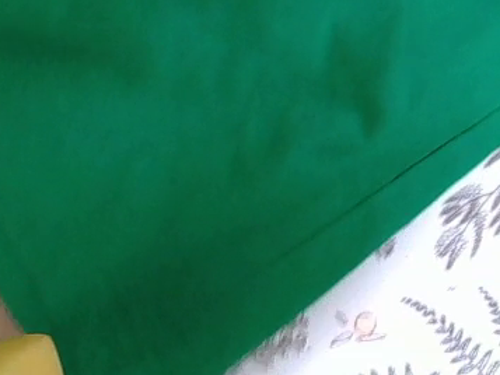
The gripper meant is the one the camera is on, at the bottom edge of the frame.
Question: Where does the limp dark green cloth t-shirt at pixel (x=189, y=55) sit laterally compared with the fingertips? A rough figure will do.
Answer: 5cm to the left

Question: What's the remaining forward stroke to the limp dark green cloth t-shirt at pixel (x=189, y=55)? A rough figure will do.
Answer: 12cm

